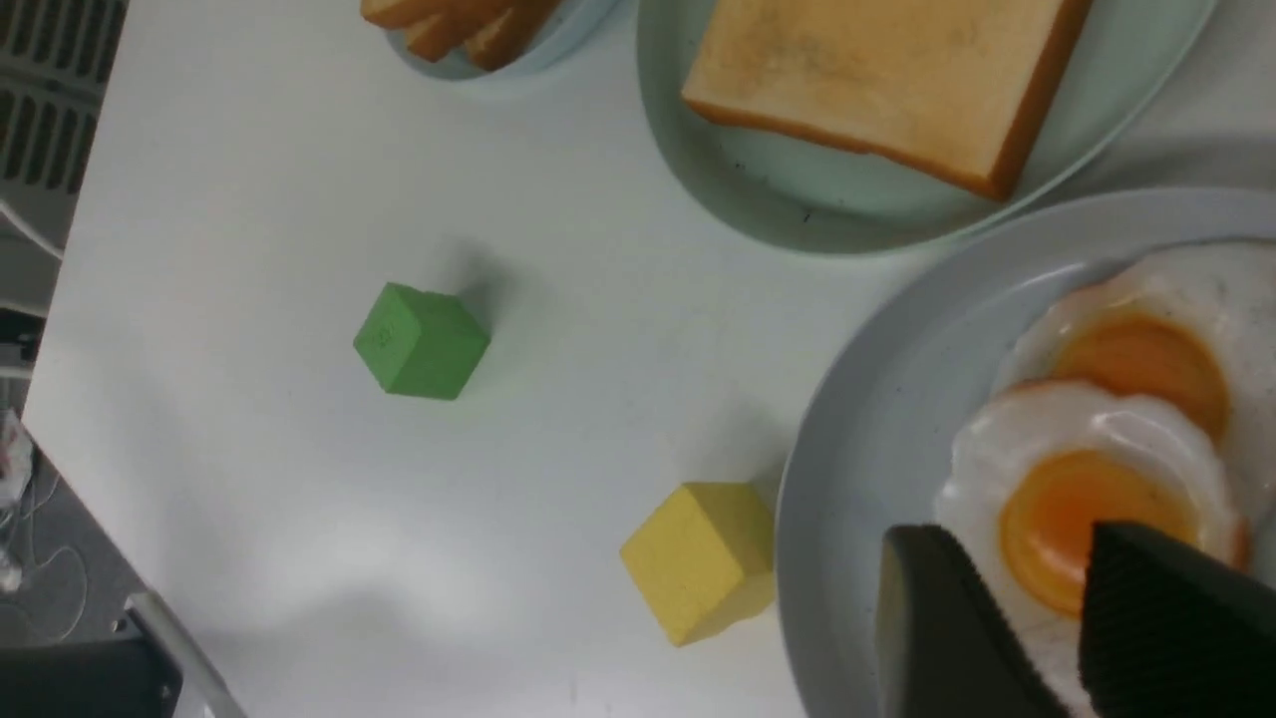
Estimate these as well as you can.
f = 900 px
[INFO] grip width for the green cube: 1.9 in
[INFO] far object the green cube vs the grey plate located at column 905, row 385: The green cube
[INFO] depth of the mint-green plate located at column 812, row 197: 11.4 in
[INFO] the fried egg located at column 1074, row 457 distance from lens: 8.5 in
